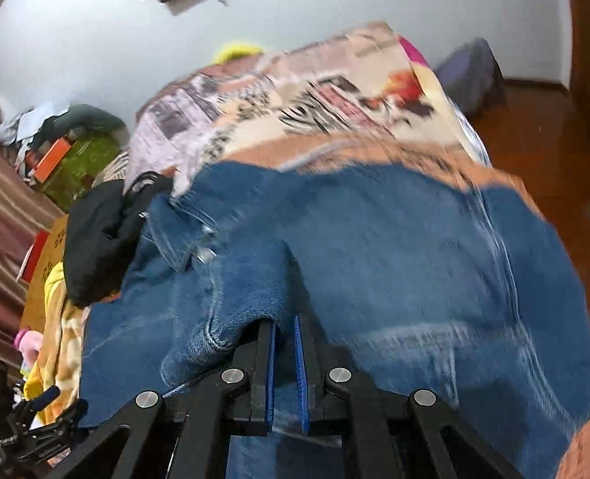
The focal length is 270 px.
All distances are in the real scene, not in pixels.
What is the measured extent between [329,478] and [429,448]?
9.2 centimetres

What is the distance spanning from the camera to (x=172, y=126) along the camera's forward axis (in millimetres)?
578

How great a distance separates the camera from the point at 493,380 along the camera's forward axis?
11.4cm

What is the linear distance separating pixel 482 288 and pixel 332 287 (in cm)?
10.8

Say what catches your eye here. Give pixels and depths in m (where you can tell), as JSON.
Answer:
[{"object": "wood floor", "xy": [554, 139]}, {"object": "jacket", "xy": [377, 245], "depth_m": 0.198}]

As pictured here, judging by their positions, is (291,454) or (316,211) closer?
(291,454)

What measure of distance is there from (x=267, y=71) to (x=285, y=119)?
10.83 inches

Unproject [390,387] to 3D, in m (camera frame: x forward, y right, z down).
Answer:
(0.124, 0.052, 0.078)

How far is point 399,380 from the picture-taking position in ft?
0.412

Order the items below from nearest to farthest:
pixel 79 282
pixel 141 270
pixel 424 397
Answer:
pixel 424 397, pixel 141 270, pixel 79 282

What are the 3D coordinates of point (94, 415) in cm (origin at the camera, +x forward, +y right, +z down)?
(19.2, -22.1, 19.3)

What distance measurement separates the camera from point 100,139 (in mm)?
1358

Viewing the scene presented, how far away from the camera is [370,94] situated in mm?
487

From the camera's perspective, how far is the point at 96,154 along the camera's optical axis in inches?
52.07

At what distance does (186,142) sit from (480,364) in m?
0.614

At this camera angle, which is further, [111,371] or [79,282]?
[79,282]

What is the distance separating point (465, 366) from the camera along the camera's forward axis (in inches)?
4.76

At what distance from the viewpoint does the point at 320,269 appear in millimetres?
205
